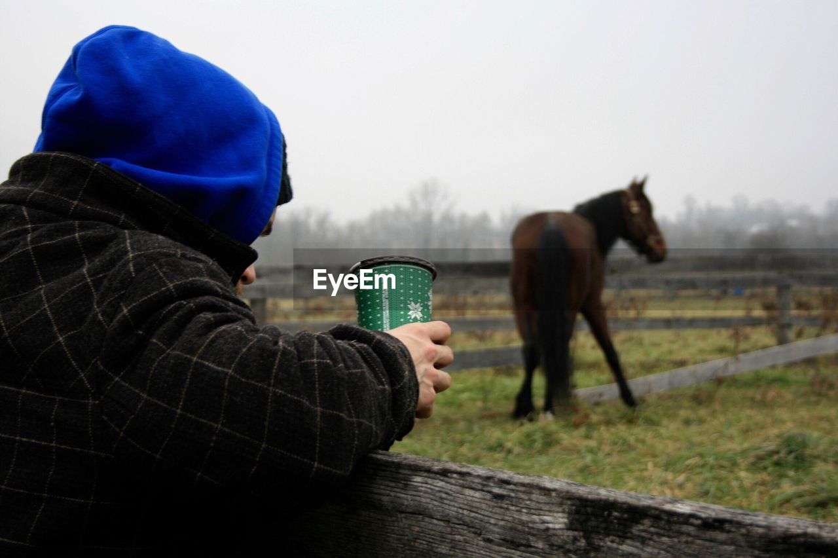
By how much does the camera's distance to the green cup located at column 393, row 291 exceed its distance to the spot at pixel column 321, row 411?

14.9 cm

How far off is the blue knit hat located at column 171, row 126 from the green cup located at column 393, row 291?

29.6 cm

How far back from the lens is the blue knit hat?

96.3 cm

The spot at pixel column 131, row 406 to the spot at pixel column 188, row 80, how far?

34.4 cm

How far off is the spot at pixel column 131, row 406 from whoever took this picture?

88.0 cm

